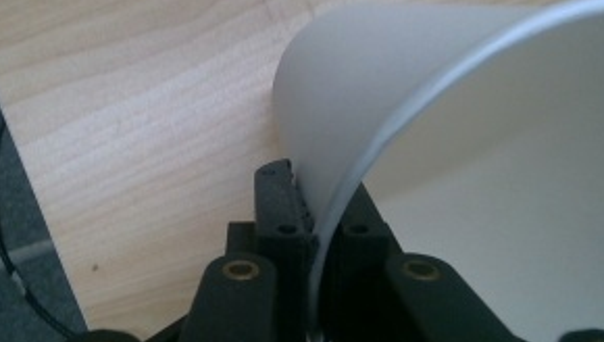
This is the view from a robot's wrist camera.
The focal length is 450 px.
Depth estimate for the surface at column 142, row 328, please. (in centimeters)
20 cm.
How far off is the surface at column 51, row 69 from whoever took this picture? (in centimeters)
19 cm.
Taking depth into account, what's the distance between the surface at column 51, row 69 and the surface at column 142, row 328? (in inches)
5 in.
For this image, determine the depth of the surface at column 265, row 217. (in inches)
3 in.
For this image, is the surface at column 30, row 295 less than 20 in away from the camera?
No.
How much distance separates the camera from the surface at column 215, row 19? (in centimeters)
21 cm.
